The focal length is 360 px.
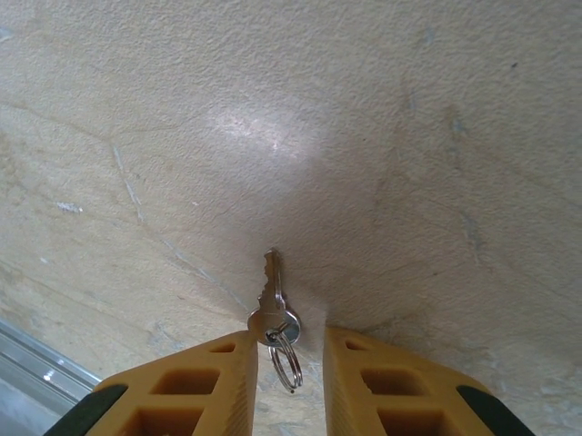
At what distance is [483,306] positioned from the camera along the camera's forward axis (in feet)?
0.221

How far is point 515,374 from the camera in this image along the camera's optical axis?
72mm

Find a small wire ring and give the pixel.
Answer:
[286,359]

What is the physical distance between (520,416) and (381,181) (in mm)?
62

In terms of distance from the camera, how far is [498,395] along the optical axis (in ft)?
0.251

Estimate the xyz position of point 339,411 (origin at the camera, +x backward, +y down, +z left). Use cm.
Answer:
(-6.9, 3.8, -0.9)

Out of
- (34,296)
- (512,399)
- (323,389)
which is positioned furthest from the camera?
(34,296)

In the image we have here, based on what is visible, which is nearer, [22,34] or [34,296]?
[22,34]

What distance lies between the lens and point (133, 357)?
138 mm

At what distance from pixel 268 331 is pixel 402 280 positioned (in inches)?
1.52

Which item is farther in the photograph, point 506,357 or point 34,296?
point 34,296

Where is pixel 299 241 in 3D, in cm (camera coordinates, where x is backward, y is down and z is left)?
(-7.7, 0.5, -0.2)

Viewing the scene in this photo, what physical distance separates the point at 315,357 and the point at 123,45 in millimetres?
86

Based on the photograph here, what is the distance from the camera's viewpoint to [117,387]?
6.4 cm

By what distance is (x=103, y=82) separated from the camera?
0.077 meters

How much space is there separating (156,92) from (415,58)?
0.050m

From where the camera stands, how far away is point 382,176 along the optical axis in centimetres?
6.3

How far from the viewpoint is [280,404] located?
0.371 feet
